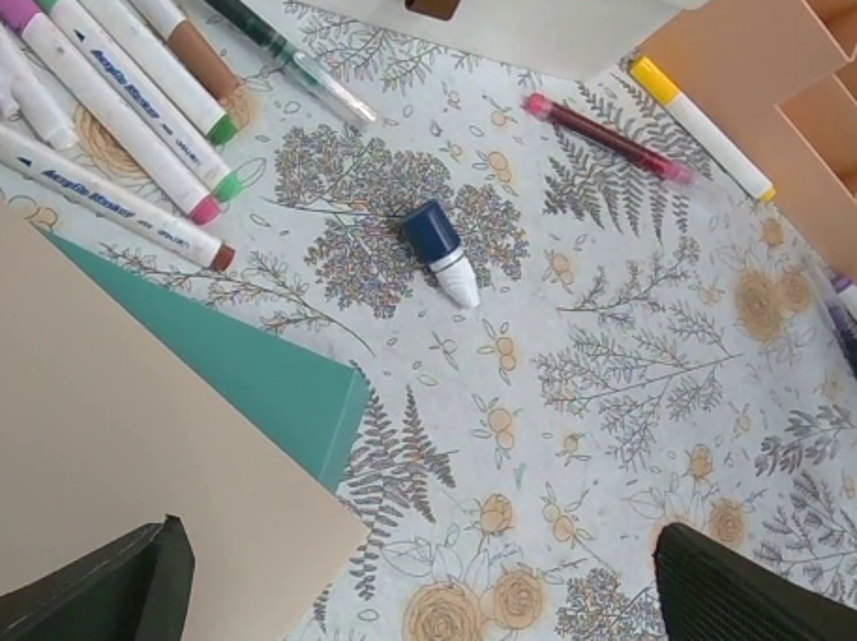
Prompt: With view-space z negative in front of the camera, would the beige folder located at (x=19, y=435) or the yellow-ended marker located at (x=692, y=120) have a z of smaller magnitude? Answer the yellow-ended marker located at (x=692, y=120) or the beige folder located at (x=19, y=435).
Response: the beige folder

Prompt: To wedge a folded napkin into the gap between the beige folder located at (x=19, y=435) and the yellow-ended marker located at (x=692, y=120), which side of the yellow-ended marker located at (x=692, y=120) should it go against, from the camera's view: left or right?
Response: left

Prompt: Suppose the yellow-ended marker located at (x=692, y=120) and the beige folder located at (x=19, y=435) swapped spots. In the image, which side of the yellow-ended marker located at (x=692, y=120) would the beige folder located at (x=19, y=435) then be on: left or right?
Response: right

